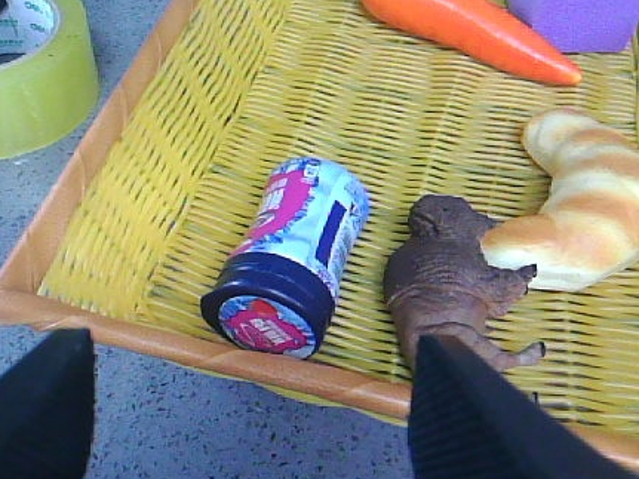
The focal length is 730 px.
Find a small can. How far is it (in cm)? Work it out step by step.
Pixel: (270, 301)
Endpoints: (248, 232), (339, 283)
Size in the image = √((339 − 248)² + (283 − 232)²) = 104 px
Real size ≈ 4.1 cm
Distance from the camera = focal length × real size ÷ size in the image = 730 × 4.1 ÷ 104 = 28.8 cm
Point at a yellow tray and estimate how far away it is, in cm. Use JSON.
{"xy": [261, 68], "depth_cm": 42.7}
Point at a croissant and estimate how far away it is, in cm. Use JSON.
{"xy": [601, 217], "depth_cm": 31.2}
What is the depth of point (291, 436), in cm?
29.5
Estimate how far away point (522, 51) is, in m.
0.415
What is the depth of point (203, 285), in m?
0.323
